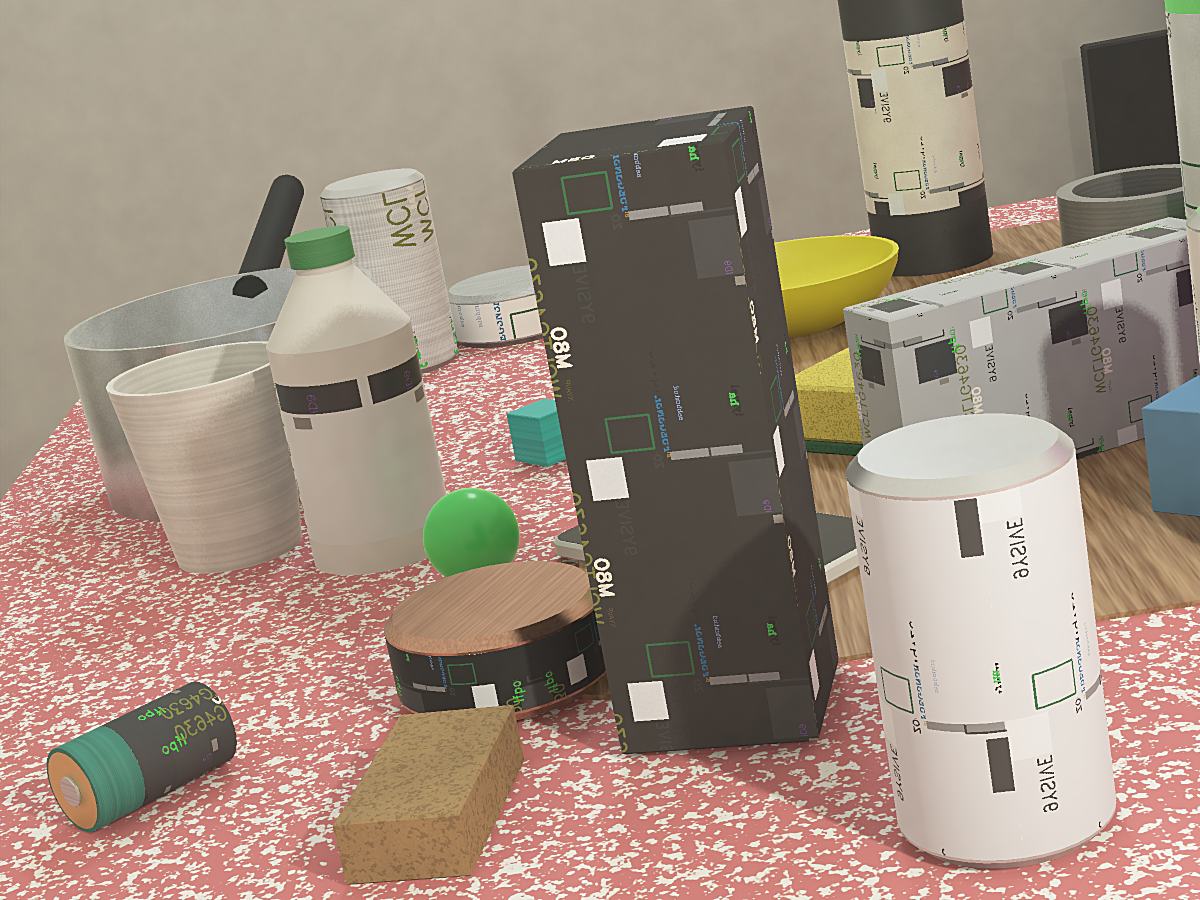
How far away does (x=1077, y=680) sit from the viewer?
615 millimetres

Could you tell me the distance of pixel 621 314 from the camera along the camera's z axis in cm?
69.3

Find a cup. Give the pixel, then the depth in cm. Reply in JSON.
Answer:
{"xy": [213, 454], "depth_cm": 100.2}

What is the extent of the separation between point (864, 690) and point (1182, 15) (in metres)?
0.542

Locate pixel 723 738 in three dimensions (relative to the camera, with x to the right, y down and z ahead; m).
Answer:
(0.042, 0.099, 0.734)

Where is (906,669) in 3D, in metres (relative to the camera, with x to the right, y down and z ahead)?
(0.089, 0.063, 0.617)

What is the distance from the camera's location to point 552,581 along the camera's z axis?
822 mm

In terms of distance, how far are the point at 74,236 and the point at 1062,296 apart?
2.873m

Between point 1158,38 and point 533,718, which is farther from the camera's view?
point 1158,38

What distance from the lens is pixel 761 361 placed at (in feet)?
2.279

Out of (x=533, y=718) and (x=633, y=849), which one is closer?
(x=633, y=849)

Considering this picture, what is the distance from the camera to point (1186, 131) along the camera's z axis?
1.171 m

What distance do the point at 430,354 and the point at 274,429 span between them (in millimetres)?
328

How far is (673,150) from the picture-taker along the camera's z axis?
0.673 metres

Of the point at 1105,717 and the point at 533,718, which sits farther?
the point at 533,718

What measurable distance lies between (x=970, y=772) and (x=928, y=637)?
4.3 centimetres

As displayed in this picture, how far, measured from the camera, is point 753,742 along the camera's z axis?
732mm

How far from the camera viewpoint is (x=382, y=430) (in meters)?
0.971
